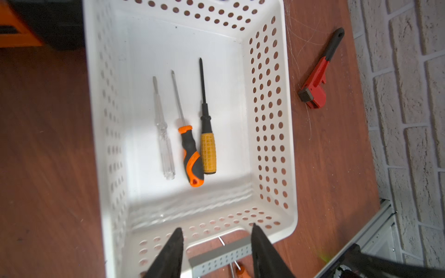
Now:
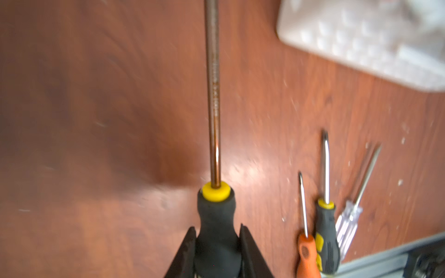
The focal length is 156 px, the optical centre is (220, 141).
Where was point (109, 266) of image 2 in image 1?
out of view
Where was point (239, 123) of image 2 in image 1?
out of view
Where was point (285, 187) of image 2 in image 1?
out of view
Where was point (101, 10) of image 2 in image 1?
out of view
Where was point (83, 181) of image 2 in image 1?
out of view
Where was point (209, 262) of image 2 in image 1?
moved
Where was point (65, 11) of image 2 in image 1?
out of view
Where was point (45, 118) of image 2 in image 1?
out of view
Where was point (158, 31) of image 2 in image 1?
out of view
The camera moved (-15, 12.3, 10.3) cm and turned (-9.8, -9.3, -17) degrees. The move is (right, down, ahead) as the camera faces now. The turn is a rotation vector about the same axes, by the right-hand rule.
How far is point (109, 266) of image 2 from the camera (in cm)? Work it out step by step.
In image 1: out of view, so can't triangulate
Estimated depth ≈ 14.0 cm
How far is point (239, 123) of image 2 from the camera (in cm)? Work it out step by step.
In image 1: out of view, so can't triangulate
Estimated depth ≈ 13.8 cm
